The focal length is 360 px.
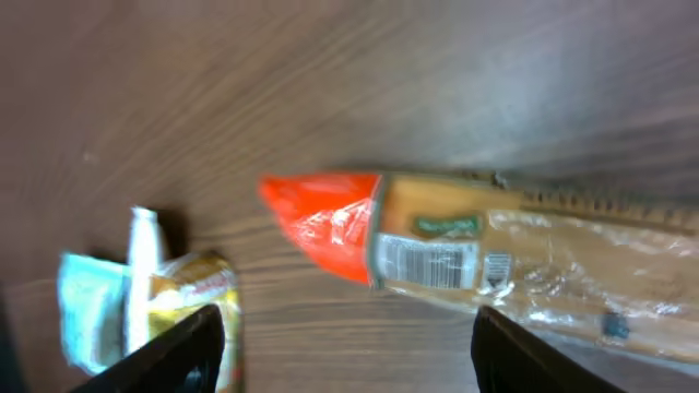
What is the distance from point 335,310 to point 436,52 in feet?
0.58

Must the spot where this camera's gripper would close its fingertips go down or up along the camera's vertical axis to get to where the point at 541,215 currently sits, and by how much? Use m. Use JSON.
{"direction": "up", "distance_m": 0.027}

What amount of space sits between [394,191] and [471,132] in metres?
0.06

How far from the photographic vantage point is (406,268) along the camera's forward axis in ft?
0.54

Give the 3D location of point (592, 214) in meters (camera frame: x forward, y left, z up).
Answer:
(0.134, -0.094, -0.007)

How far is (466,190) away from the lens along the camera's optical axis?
0.518 ft

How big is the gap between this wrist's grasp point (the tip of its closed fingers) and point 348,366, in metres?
0.17

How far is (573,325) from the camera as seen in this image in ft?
0.48

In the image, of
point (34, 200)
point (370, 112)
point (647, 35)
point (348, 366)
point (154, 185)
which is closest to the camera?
point (647, 35)

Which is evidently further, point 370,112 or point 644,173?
point 370,112

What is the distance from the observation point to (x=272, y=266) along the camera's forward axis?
0.27 m

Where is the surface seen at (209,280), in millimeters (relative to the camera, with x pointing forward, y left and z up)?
(267, 104, -64)

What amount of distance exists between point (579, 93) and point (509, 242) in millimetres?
88

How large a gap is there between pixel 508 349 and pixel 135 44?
1.189 feet

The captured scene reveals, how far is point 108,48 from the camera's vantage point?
32.7cm

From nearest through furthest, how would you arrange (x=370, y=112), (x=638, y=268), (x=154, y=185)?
(x=638, y=268), (x=370, y=112), (x=154, y=185)

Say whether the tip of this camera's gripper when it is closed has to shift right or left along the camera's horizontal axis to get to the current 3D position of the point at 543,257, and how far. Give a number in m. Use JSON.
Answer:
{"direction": "right", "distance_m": 0.080}

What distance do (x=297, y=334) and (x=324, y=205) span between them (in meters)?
0.14

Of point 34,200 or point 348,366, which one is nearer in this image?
point 348,366

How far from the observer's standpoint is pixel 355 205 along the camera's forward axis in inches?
6.68

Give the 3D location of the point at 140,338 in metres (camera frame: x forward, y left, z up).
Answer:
(0.267, 0.157, -0.110)

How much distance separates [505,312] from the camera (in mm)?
157

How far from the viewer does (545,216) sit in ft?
0.46

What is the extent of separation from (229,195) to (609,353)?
259 mm

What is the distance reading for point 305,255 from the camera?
25.3 cm

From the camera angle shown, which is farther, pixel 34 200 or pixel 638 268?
pixel 34 200

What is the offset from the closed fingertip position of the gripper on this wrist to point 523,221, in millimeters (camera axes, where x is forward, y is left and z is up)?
(48, -72, 24)
